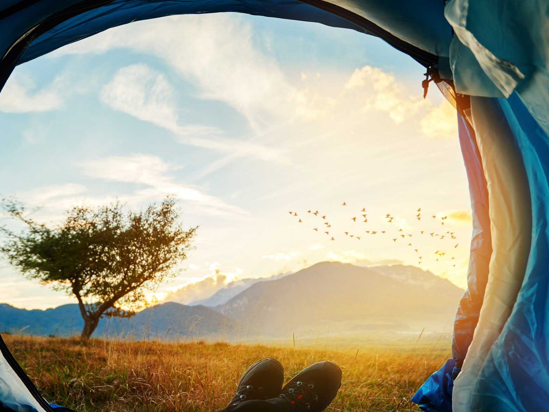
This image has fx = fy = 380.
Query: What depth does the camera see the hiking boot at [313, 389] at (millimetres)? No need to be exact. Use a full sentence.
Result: The photo places the hiking boot at [313, 389] at a depth of 1240 millimeters.
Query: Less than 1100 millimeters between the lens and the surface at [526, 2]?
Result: Yes
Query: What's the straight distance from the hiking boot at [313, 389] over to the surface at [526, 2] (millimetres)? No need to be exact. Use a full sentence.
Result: The distance of the hiking boot at [313, 389] from the surface at [526, 2] is about 1145 millimeters.
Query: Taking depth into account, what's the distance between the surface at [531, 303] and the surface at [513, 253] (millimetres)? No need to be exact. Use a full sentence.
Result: distance from the surface at [531, 303] to the surface at [513, 253] is roughly 105 millimeters
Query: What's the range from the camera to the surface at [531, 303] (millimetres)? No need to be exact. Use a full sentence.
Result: Seen from the camera, the surface at [531, 303] lies at a depth of 788 millimeters.
